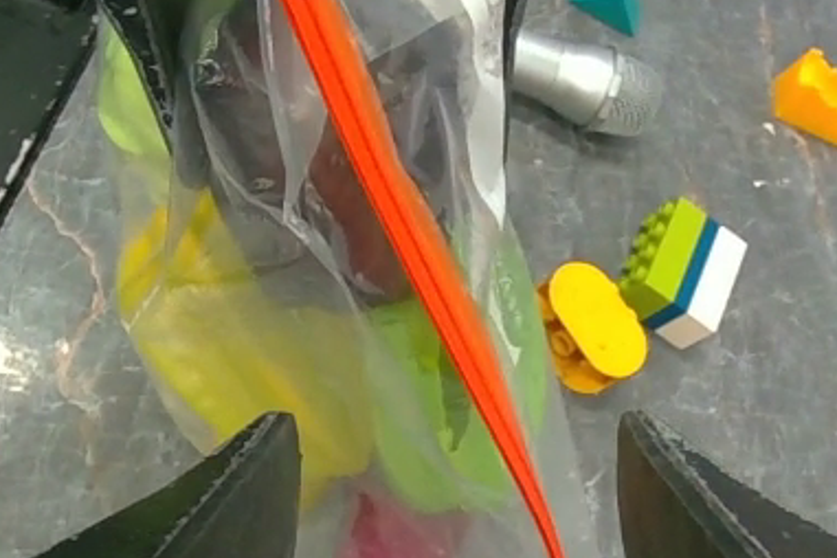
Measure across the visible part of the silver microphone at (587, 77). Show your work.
Real size ≈ 4.4 cm
Opposite edges: (577, 126), (594, 44)
Size in pixels = sqrt((594 - 577)^2 + (126 - 44)^2) = 84 px
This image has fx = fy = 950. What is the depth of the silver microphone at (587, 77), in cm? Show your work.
Depth = focal length * real size / size in pixels = 950 * 4.4 / 84 = 49.8 cm
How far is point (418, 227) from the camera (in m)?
0.153
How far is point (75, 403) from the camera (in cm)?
39.2
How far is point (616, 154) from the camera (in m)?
0.557
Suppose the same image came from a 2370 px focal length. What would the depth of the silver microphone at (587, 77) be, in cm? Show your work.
Depth = focal length * real size / size in pixels = 2370 * 4.4 / 84 = 124.1 cm
